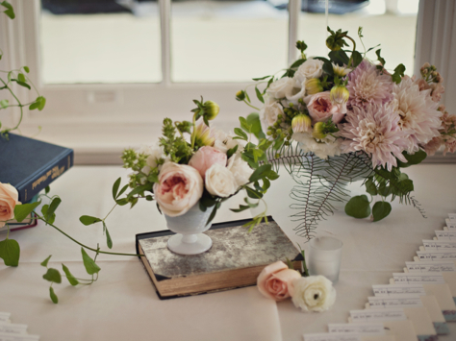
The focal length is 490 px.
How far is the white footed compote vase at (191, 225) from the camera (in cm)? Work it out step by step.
Opposite edges: (198, 201), (198, 254)
Actual size ≈ 8.8 cm
Size in the image = 254 − 201 = 53 px
Distance = focal length × actual size ÷ size in the image = 490 × 8.8 ÷ 53 = 81.4 cm
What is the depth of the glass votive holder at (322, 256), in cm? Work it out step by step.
Opposite edges: (333, 237), (333, 283)
Actual size ≈ 7.6 cm
Size in the image = 283 − 237 = 46 px
Distance = focal length × actual size ÷ size in the image = 490 × 7.6 ÷ 46 = 81.0 cm
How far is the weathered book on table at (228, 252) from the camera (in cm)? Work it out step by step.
Opposite edges: (144, 267), (296, 246)
Actual size ≈ 25.8 cm
Size in the image = √((296 − 144)² + (267 − 246)²) = 153 px
Distance = focal length × actual size ÷ size in the image = 490 × 25.8 ÷ 153 = 82.6 cm
